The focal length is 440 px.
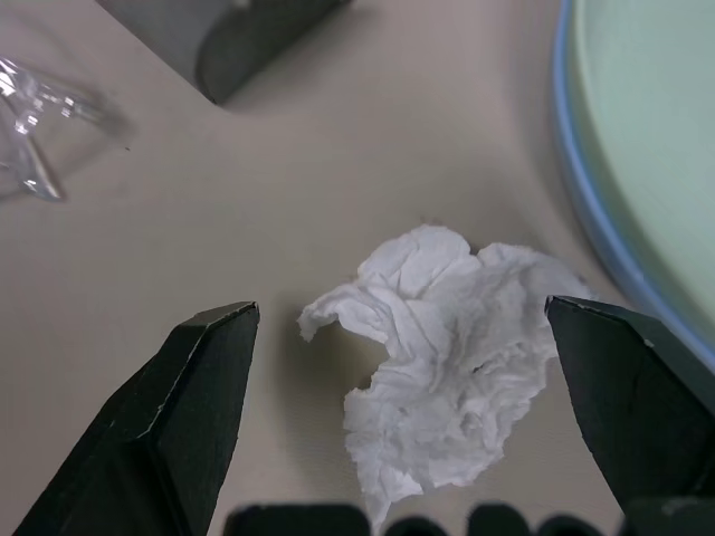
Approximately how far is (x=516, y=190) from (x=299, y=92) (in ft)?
0.226

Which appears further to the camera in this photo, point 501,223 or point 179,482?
point 501,223

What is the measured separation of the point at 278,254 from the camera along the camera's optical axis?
0.385 feet

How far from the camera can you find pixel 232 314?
87 mm

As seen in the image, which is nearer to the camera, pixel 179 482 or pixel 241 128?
pixel 179 482

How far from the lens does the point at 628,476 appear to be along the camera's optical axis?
74 mm

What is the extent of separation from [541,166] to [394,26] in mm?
62

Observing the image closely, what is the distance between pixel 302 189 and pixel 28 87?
8.2 centimetres

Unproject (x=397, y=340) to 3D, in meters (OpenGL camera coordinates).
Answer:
(0.011, -0.017, -0.102)

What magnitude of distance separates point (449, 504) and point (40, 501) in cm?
8.6

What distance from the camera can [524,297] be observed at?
0.339 feet

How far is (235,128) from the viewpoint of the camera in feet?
0.412

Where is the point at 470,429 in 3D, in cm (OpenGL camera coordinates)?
(2.8, -3.7, -10.1)

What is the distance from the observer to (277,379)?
0.362ft

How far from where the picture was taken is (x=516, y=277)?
0.104 m

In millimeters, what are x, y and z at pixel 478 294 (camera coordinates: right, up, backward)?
(30, -6, -104)

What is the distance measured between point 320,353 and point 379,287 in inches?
0.90

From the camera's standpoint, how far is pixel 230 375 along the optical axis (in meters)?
0.083

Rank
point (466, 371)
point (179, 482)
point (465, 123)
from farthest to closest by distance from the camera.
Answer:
point (465, 123), point (466, 371), point (179, 482)

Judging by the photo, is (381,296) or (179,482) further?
(381,296)

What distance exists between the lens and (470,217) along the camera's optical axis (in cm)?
12.2

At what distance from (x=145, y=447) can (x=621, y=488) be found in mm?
78

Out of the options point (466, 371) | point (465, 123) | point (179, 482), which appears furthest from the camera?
point (465, 123)
